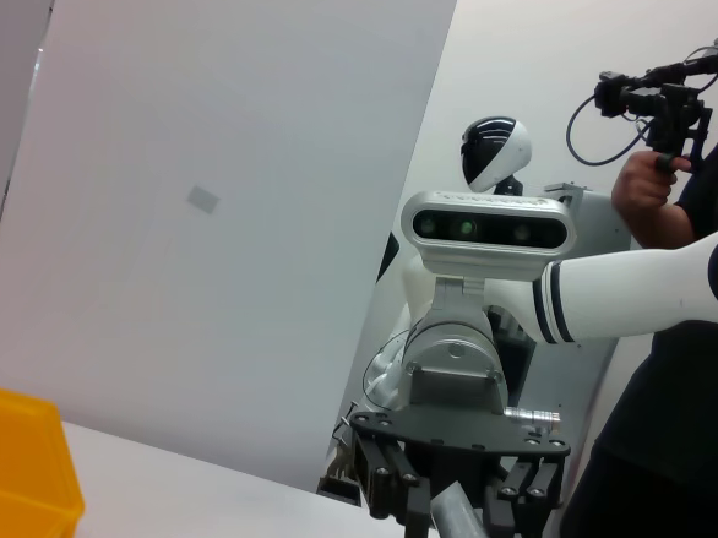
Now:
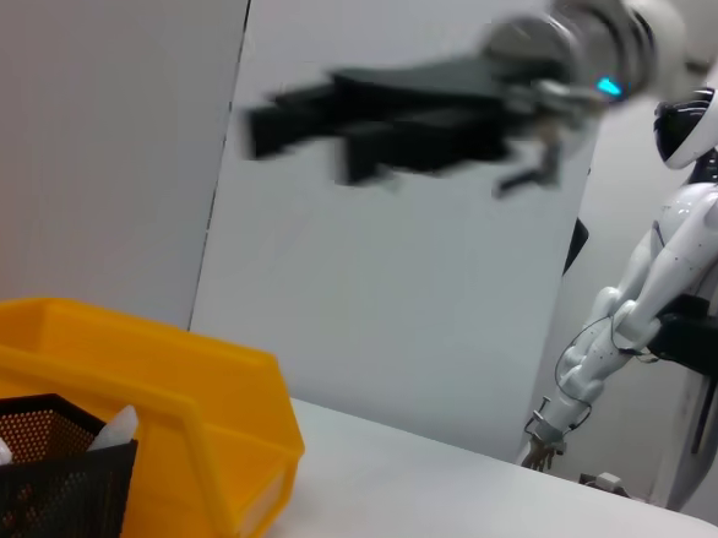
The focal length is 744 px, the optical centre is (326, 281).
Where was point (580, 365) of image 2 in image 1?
[385, 374]
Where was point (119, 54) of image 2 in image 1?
out of view
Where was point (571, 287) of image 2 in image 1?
[382, 296]
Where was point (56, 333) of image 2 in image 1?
out of view
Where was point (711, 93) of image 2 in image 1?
[512, 124]
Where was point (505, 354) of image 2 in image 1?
[312, 382]
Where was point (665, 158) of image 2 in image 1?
[469, 181]
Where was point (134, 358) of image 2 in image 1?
out of view
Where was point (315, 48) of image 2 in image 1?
[126, 51]
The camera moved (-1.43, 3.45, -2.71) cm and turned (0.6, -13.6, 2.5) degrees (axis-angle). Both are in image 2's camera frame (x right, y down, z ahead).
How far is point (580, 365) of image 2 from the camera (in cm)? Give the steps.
In image 1: (385, 374)
Lens distortion: small
With the camera's turn undone = (385, 374) rotated by (-0.6, 13.6, -2.5) degrees = (574, 380)
Disparity in y = 380 - 365 = 15 px
Pixels from centre = 380 - 281 = 99 px
Depth = (focal length * move down - pixels from centre * move ahead) / disparity = (744 * 3.45 - 99 * (-2.71)) / 15 = (2566.8 - (-268.29)) / 15 = 2835.09 / 15 = 189.0 cm
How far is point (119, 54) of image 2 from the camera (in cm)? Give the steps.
In image 1: out of view, so can't triangulate
Estimated depth ~ 62.8 cm
